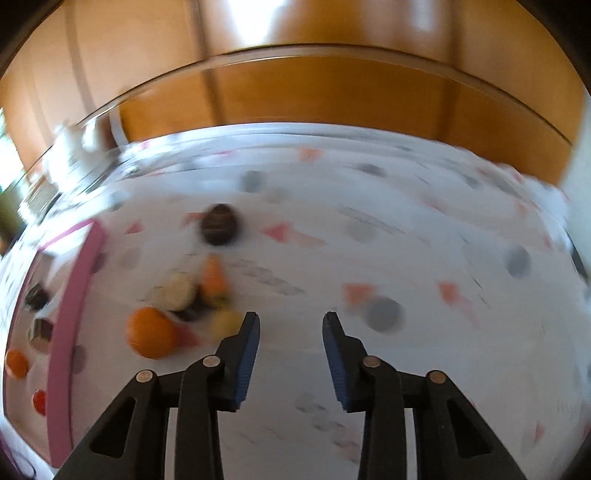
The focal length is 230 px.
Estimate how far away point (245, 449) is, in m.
0.10
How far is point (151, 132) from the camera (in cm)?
37.4
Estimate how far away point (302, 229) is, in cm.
21.8
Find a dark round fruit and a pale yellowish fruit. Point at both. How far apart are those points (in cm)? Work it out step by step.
Dark round fruit: pixel (219, 223), depth ≈ 20.3 cm
Pale yellowish fruit: pixel (227, 321), depth ≈ 14.3 cm
Difference in the image plane ≈ 7.8 cm
Depth difference = 20.3 − 14.3 = 6.0 cm
Total distance = √(difference in the image plane² + depth difference²) = √(7.8² + 6.0²) = 9.8 cm
